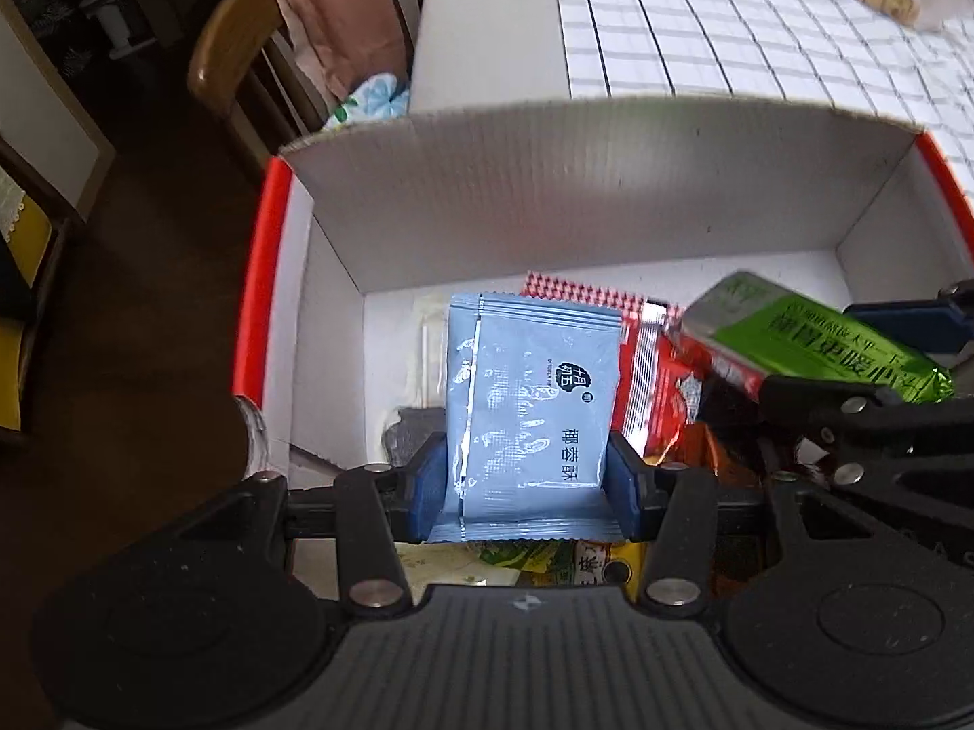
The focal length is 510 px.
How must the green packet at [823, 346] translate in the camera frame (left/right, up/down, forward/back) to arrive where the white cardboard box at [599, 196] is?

7.1 cm to the left, 6.2 cm up and 5.8 cm forward

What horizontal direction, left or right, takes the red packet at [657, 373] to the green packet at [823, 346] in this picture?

right

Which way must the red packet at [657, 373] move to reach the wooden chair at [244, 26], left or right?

left

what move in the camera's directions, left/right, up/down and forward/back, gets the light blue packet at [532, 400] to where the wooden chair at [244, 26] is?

29.9 cm to the left, 33.6 cm up and 25.9 cm forward

